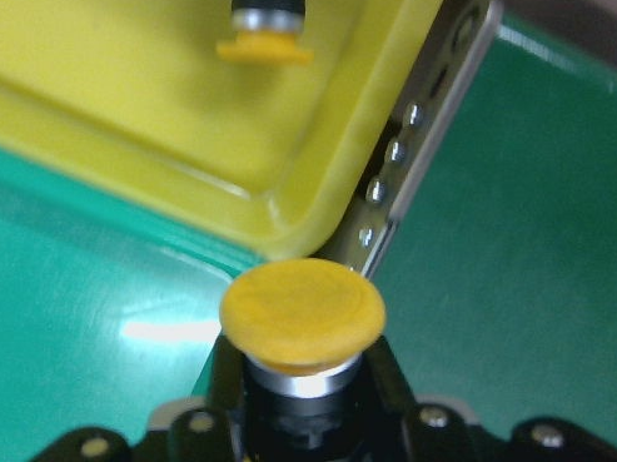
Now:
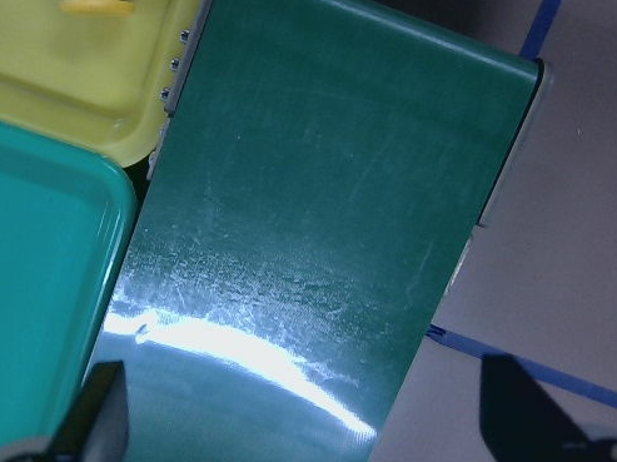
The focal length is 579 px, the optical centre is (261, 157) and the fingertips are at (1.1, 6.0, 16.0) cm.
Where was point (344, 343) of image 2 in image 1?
out of view
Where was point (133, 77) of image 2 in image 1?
[280, 140]
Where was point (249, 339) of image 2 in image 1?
out of view
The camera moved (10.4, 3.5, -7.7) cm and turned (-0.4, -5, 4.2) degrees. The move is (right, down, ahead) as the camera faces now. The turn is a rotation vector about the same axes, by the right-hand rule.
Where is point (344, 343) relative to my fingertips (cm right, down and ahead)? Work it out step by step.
Match in image 1: out of view, so can't triangulate
Estimated depth ≈ 28.5 cm
Right of the camera = (x - centre x) * depth / focal length = (344 - 261) * 28.5 / 579 = 4.1 cm
Down from the camera = (y - centre y) * depth / focal length = (343 - 157) * 28.5 / 579 = 9.2 cm
Offset = (right, down, depth) - fingertips = (4.1, 9.2, 28.5) - (1.1, 6.0, 16.0) = (3.0, 3.2, 12.5) cm
Is that point where the fingertips would close? no
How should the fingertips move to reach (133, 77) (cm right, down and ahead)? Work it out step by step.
Match in image 1: (280, 140)
Lens distortion: small
With the camera's turn undone = (280, 140) rotated by (0.4, 5, -4.2) degrees = (329, 133)
Shift in x = 329 - 133 = 196 px
Pixels from centre = 329 - 261 = 68 px
Depth = (focal length * move right - pixels from centre * move ahead) / shift = (579 * 10.4 - 68 * (-7.7)) / 196 = (6021.6 - (-523.6)) / 196 = 6545.2 / 196 = 33.4 cm
Right of the camera = (x - centre x) * depth / focal length = (133 - 261) * 33.4 / 579 = -7.4 cm
Down from the camera = (y - centre y) * depth / focal length = (77 - 157) * 33.4 / 579 = -4.6 cm
Offset = (right, down, depth) - fingertips = (-7.4, -4.6, 33.4) - (1.1, 6.0, 16.0) = (-8.5, -10.6, 17.4) cm
Is that point where the fingertips would close? no
